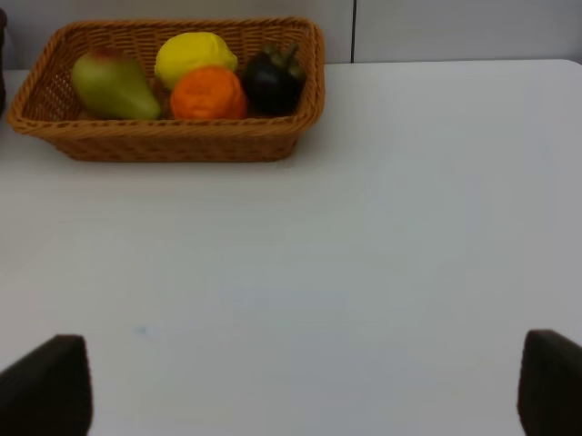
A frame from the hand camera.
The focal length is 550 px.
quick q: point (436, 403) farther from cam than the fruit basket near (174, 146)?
no
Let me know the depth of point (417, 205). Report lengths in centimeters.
51.2
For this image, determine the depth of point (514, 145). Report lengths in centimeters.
56.1
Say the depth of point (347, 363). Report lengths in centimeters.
41.0
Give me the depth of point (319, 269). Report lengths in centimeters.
47.0
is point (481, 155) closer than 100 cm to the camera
yes
